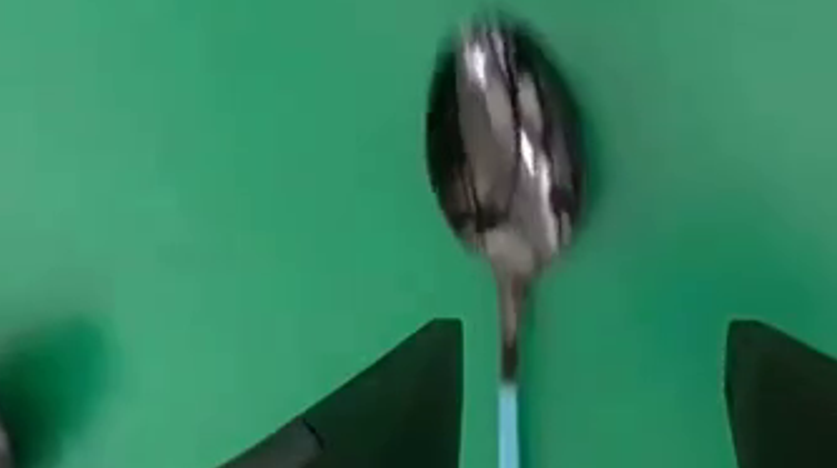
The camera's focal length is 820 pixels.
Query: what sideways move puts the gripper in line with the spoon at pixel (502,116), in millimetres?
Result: Something like 15 millimetres left.
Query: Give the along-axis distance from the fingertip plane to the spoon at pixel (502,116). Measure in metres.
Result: Approx. 0.091 metres.
